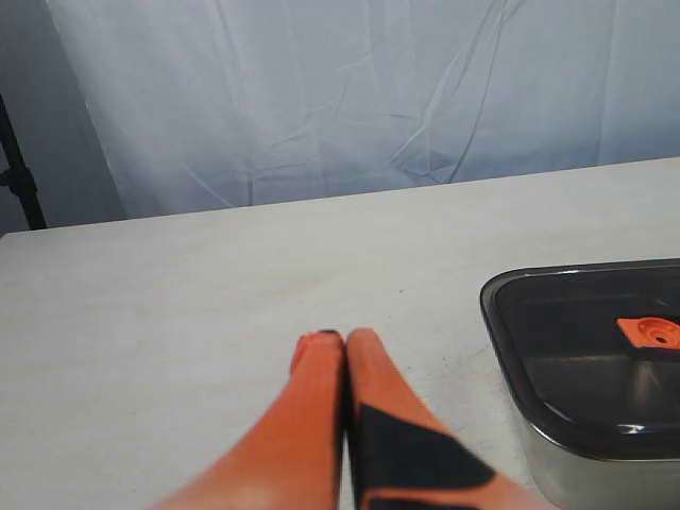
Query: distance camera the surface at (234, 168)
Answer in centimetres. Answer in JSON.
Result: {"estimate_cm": 72.1}
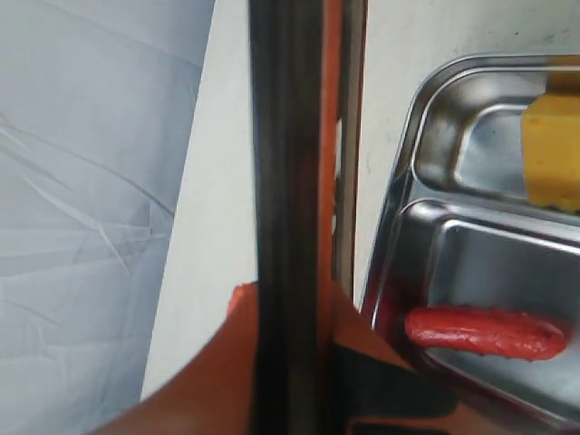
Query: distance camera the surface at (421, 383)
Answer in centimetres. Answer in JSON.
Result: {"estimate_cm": 7.2}
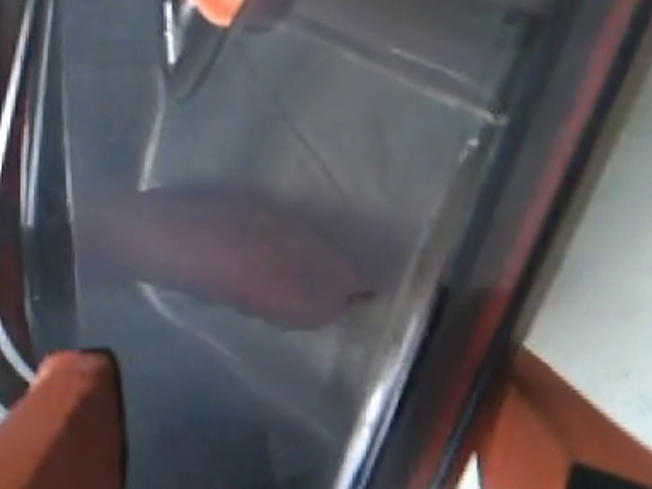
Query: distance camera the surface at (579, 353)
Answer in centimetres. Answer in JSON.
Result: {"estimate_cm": 19.4}
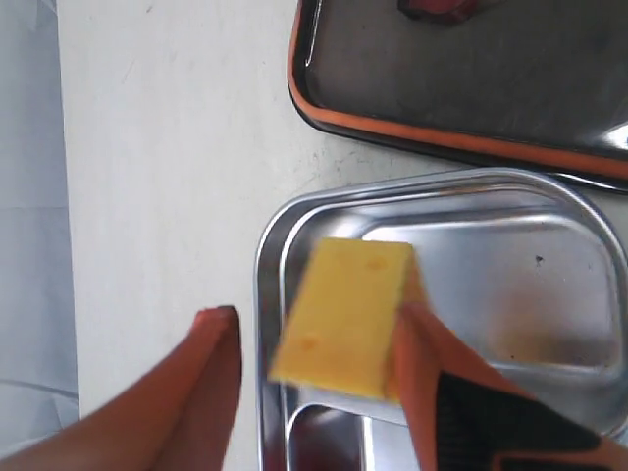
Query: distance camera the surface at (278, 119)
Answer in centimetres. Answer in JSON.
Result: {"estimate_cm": 29.9}
